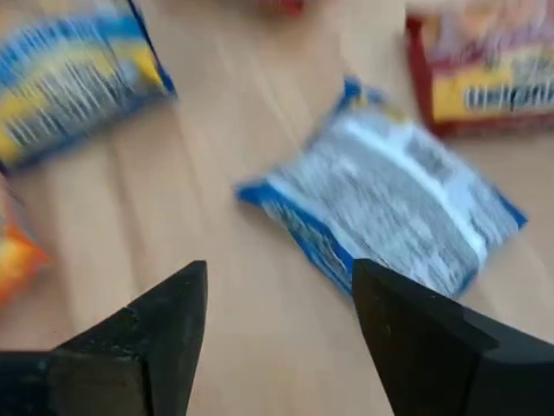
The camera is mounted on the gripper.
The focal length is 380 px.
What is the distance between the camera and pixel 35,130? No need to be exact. Approx. 22 centimeters
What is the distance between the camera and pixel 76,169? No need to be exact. Approx. 24 centimeters
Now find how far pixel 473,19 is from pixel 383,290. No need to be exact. Approx. 27 centimeters
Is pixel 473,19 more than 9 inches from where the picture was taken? Yes
